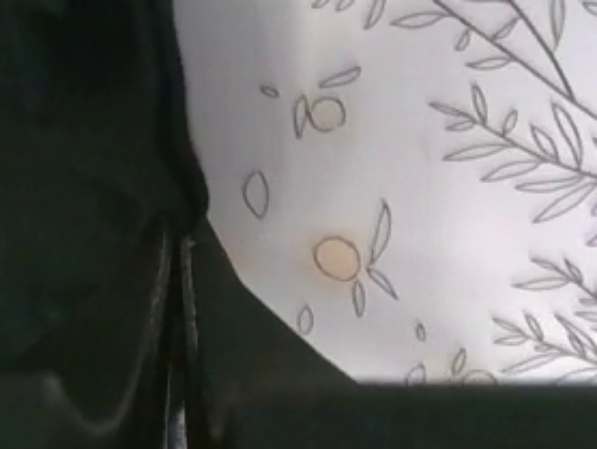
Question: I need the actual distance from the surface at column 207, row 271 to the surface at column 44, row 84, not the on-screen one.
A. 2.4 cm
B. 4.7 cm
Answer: B.

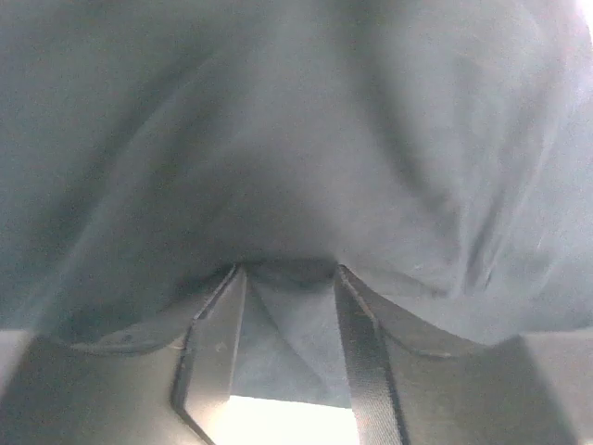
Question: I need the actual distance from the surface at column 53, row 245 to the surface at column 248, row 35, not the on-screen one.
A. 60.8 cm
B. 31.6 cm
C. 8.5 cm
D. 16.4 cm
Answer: C.

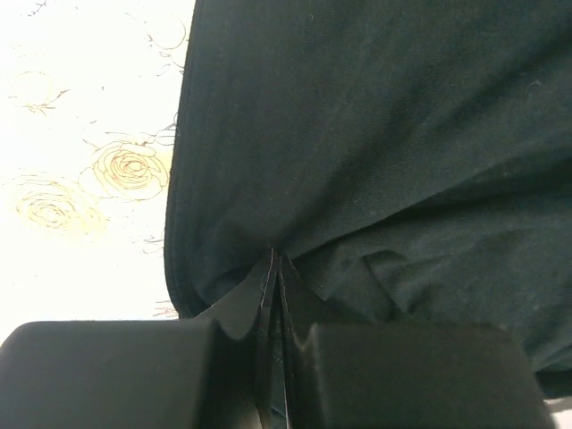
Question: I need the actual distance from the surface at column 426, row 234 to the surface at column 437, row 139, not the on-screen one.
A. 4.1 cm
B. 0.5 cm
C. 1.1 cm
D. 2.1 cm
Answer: A.

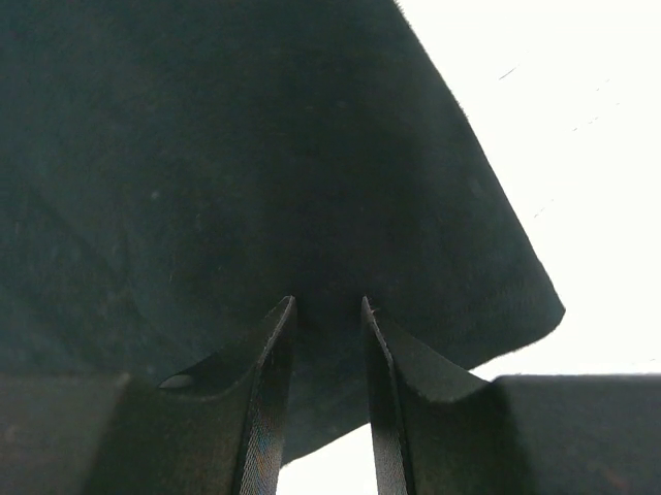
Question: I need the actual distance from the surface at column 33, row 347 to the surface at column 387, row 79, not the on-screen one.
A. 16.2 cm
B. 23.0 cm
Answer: A.

